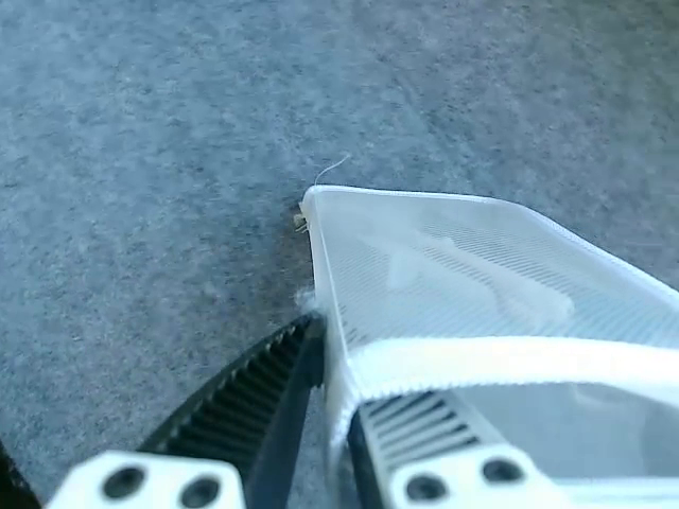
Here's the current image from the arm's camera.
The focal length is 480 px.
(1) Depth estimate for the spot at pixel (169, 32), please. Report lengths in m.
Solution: 0.329 metres
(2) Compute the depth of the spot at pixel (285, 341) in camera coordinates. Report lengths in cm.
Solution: 12.1 centimetres
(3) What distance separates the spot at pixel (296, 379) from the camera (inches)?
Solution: 4.3 inches
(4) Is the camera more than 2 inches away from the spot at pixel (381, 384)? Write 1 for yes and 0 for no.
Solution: 1
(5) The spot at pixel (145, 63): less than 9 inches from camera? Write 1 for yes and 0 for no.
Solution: 0
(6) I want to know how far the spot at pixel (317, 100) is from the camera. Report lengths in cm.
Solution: 32.5 centimetres
